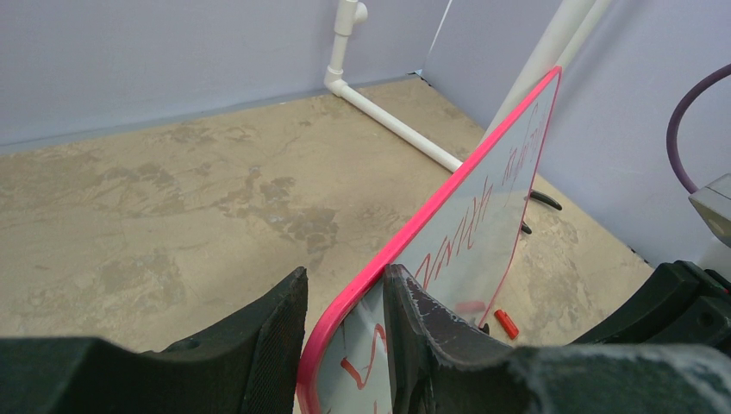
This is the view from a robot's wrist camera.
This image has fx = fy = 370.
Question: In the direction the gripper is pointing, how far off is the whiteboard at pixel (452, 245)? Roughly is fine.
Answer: about 5 cm

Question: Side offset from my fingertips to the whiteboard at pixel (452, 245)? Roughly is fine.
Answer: right 6 cm

